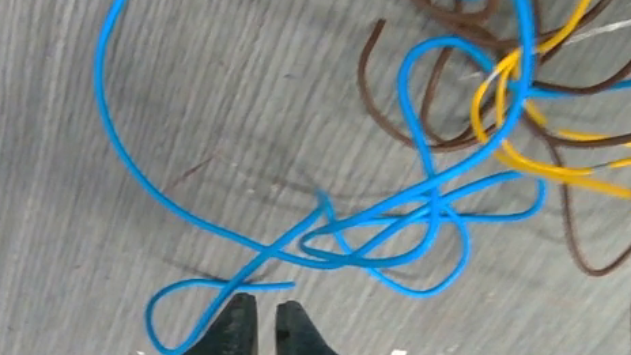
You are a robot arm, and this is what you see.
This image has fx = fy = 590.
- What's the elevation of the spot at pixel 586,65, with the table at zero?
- 0 mm
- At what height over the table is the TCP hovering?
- 27 mm
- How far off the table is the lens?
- 147 mm
